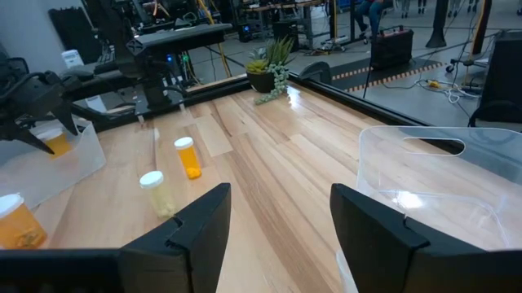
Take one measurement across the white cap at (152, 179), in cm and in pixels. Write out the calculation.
Actual span: about 2.6 cm
Edge pixels: (140, 183), (162, 176)
Span in the image = sqrt((162 - 140)^2 + (183 - 176)^2) = 23 px
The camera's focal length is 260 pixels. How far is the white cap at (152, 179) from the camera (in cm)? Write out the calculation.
Depth = focal length * actual span / span in the image = 260 * 2.6 / 23 = 29.4 cm
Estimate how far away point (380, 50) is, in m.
3.218
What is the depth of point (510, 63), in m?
1.644
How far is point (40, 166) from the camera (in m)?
0.404
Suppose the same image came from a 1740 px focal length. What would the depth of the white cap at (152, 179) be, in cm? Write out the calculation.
Depth = focal length * actual span / span in the image = 1740 * 2.6 / 23 = 196.7 cm
